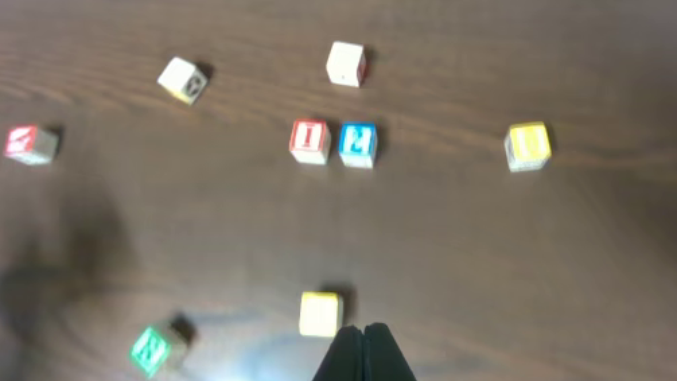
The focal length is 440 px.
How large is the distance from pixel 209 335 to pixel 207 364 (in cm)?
2.4

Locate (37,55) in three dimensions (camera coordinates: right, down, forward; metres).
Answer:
(-0.366, -0.163, 0.544)

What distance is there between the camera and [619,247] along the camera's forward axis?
35.7cm

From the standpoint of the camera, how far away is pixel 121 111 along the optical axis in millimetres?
495

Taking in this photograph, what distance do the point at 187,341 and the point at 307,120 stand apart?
9.41 inches

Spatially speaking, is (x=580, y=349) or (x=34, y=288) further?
(x=34, y=288)

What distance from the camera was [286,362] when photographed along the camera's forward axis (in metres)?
0.379

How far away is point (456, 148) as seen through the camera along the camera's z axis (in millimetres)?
410

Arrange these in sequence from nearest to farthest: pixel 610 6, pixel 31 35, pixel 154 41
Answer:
1. pixel 610 6
2. pixel 154 41
3. pixel 31 35

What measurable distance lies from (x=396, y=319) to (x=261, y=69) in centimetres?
29.5

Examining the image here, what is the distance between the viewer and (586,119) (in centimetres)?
39.6

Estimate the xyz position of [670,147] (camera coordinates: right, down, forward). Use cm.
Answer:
(29.6, -3.8, 37.4)

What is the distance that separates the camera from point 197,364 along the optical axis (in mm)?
393

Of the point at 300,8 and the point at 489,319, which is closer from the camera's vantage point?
the point at 489,319

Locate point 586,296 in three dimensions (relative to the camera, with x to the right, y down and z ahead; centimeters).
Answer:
(20.5, 8.8, 35.0)

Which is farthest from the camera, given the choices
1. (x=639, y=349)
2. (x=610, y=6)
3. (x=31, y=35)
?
(x=31, y=35)

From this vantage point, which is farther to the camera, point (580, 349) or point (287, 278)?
point (287, 278)

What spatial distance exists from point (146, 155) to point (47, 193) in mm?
116

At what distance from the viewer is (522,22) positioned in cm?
43.8

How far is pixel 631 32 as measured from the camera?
16.28 inches

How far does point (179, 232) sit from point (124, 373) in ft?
0.449

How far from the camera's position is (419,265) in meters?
0.384

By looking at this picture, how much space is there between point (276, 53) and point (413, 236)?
0.821 ft
